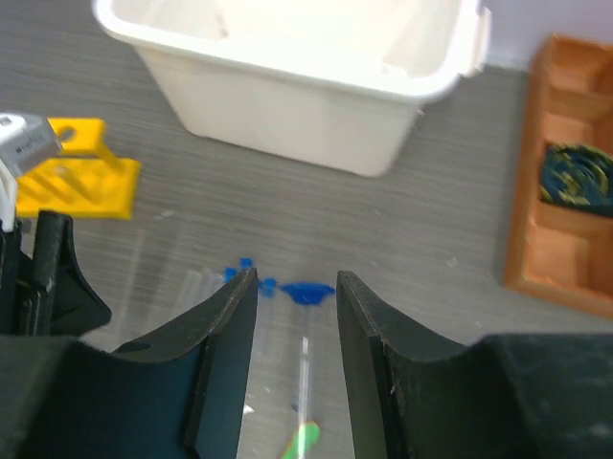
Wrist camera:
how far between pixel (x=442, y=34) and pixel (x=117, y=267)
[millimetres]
roughly 436 millimetres
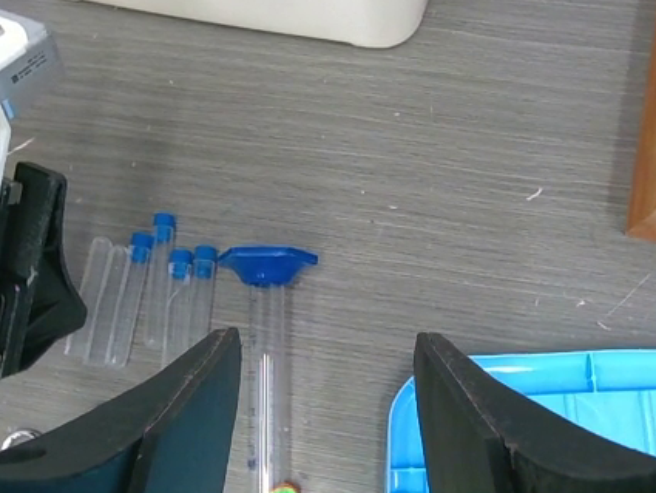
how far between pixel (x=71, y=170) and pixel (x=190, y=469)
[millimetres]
roughly 352 millimetres
